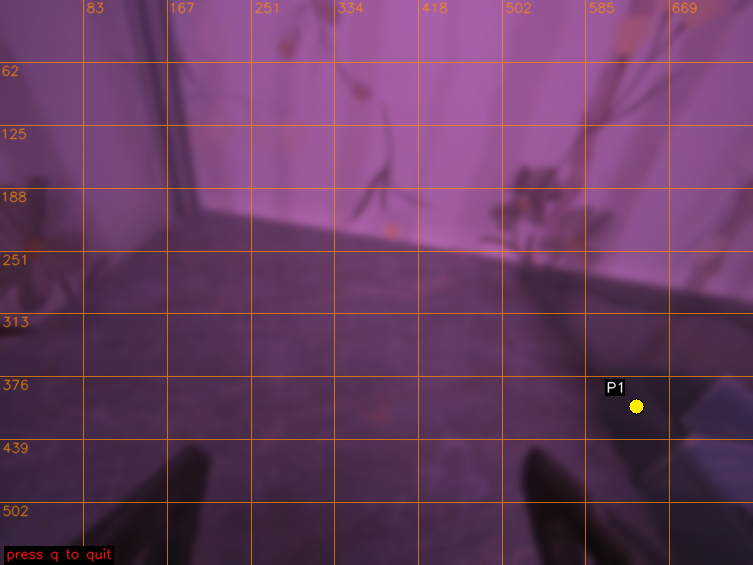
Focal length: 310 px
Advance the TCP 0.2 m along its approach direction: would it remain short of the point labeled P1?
No
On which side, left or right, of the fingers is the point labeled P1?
Right
